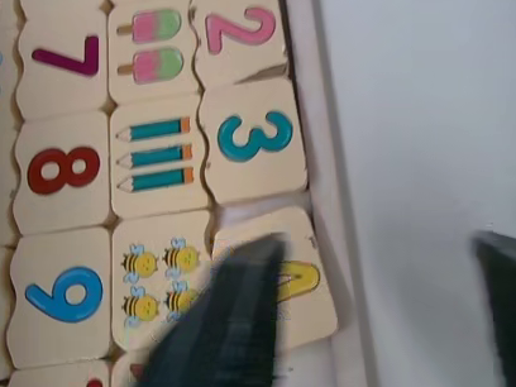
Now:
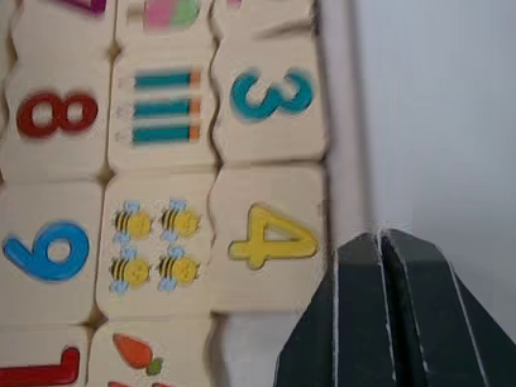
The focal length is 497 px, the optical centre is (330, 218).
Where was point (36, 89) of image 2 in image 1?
[42, 147]
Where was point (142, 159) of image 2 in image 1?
[142, 204]
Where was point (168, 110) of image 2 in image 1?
[163, 157]
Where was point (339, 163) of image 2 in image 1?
[320, 192]
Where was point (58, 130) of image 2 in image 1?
[65, 184]
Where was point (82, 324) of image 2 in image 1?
[103, 358]
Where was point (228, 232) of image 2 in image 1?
hidden
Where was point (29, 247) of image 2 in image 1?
[49, 291]
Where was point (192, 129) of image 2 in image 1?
[186, 173]
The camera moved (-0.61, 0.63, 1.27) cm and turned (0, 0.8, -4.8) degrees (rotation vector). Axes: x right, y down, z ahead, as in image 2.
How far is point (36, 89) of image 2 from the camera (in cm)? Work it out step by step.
Same point in image 1: (42, 147)
Lens distortion: too large to triangulate
Depth by eye: about 13.0 cm
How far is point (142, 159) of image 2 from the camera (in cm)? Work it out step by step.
Same point in image 1: (142, 204)
Lens distortion: small
Corrected for the turn = (142, 204) rotated by (0, -0.8, 4.8) degrees = (136, 188)
Shift in y = 188 - 159 = 29 px
Pixels from centre = 188 - 218 = -30 px
Depth = (focal length * move down - pixels from centre * move ahead) / shift = (497 * 0.63 - (-30) * 1.27) / 29 = (313.11 - (-38.1)) / 29 = 351.21 / 29 = 12.1 cm
